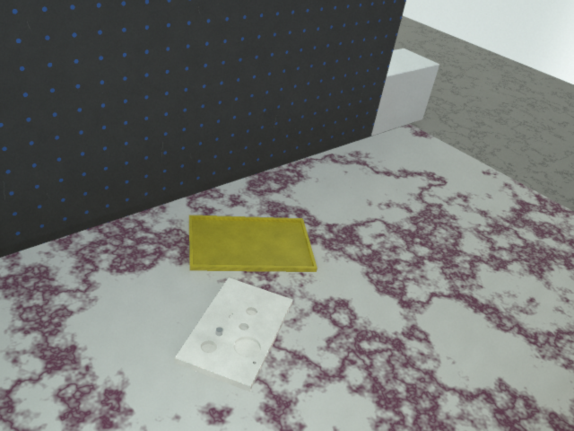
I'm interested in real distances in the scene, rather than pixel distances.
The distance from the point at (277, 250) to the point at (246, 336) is 0.247 metres.
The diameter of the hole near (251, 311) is 0.019 metres.
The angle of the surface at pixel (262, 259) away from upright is 89°.
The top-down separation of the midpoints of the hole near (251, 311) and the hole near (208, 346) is 0.108 metres.
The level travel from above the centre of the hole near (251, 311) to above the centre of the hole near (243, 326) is 0.039 metres.
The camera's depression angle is 35°.
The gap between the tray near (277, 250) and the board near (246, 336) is 0.031 metres.
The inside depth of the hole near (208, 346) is 0.008 metres.
